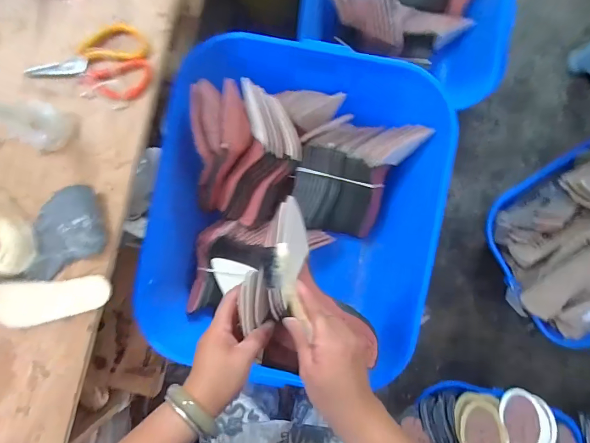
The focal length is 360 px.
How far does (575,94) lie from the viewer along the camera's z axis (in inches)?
49.77

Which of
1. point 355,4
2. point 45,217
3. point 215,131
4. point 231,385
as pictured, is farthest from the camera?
point 355,4

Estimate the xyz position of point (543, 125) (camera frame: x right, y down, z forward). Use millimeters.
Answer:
(897, -343, 1283)

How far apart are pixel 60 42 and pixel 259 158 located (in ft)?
1.178

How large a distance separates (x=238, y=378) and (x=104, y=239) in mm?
333

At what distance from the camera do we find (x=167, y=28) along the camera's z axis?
0.595 m

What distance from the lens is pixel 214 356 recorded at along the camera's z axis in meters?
0.377

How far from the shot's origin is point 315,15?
1.023 meters

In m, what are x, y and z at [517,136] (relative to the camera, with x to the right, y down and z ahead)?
(0.758, -0.287, 1.213)

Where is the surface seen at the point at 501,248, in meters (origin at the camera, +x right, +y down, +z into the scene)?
(0.643, 0.085, 1.098)

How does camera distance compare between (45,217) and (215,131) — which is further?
(215,131)

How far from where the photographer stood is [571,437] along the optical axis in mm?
1008

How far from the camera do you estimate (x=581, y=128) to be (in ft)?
4.203

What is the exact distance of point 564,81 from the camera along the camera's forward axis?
1.258m

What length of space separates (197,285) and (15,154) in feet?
1.204

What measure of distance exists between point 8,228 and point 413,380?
1209mm

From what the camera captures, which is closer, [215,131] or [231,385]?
[231,385]

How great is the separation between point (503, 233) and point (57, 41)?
1.175 m

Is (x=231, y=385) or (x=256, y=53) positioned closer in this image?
(x=231, y=385)

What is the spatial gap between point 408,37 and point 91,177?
3.098 feet

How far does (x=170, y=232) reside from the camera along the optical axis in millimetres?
714

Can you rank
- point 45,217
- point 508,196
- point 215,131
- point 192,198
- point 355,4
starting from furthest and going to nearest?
point 508,196 → point 355,4 → point 192,198 → point 215,131 → point 45,217

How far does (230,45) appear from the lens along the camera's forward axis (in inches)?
27.34
